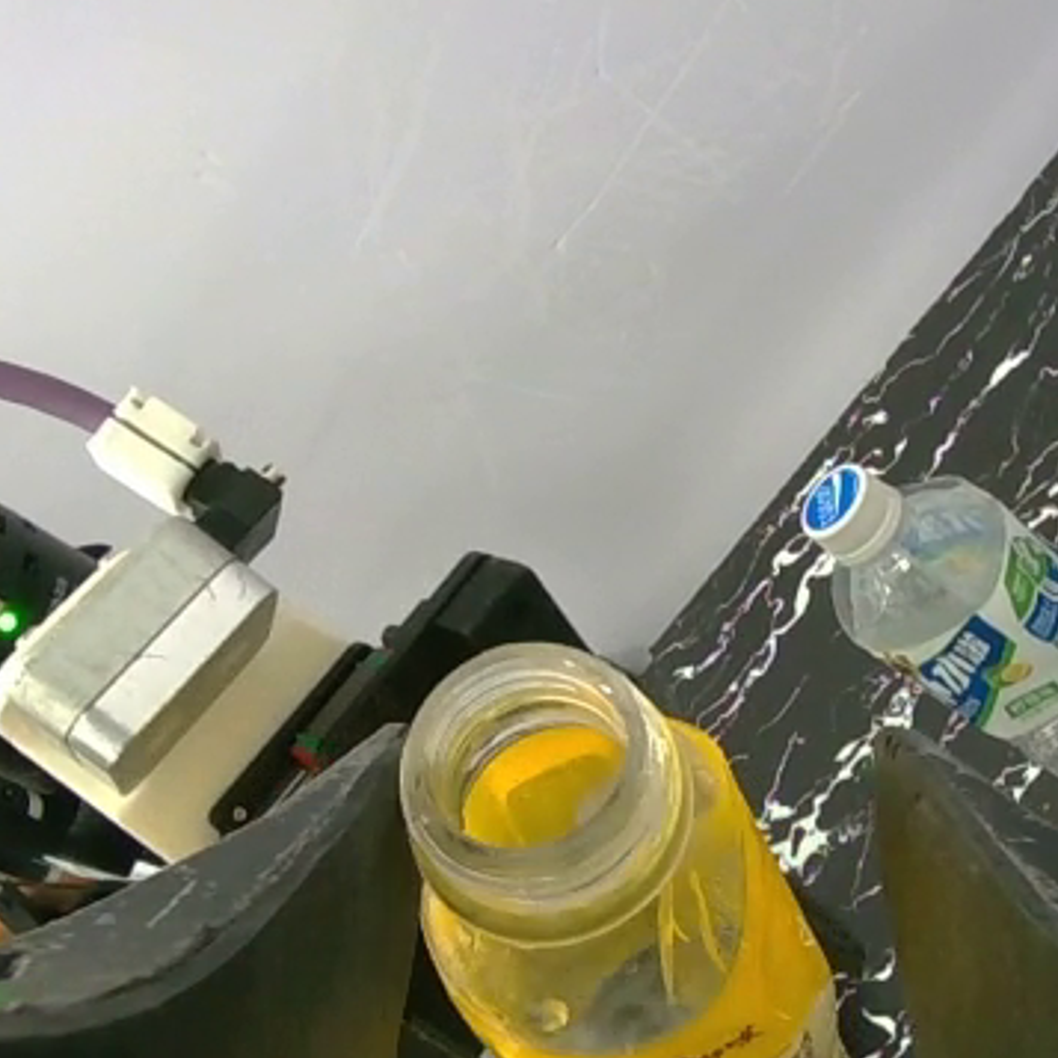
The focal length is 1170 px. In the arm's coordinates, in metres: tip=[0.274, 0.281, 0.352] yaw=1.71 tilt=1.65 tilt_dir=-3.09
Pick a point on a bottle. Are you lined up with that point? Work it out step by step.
Bottle: pixel (617, 935)
Going straight down, the gripper lands at: (658, 756)
Gap right in the picture: about -0.008 m
Gap up in the picture: about -0.021 m
Picture right, in the arm's axes = (cos(yaw), sin(yaw)) = (cos(1.71), sin(1.71)) = (-0.139, 0.990)
Picture up, in the arm's axes = (-sin(yaw), cos(yaw)) = (-0.990, -0.139)
Move = gap right * picture right + gap up * picture up = -0.008 * (-0.139, 0.990) + (-0.021) * (-0.990, -0.139) = (0.022, -0.005) m
Target = tip + move = (0.274, 0.281) + (0.022, -0.005) = (0.296, 0.276) m
Distance to move = sqrt(0.022^2 + (-0.005)^2) = 0.023 m
Lined up (within 0.02 m)? 0.023 >= 0.02, so no
